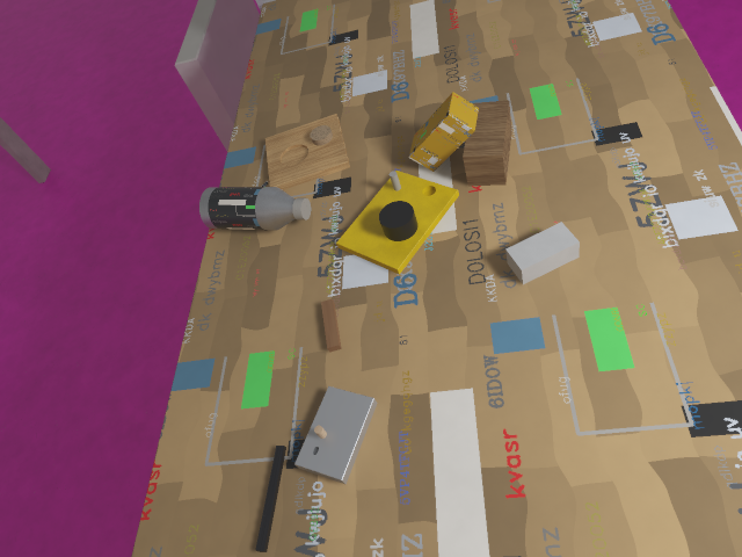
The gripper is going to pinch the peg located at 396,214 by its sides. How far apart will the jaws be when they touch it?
About 46 millimeters.

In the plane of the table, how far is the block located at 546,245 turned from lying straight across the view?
About 21°.

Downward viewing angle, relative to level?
About 51°.

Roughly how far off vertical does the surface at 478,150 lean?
About 88°.

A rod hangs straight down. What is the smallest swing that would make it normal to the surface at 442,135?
About 90°.

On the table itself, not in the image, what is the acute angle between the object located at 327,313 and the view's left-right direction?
About 80°.

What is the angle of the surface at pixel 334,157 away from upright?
About 90°.

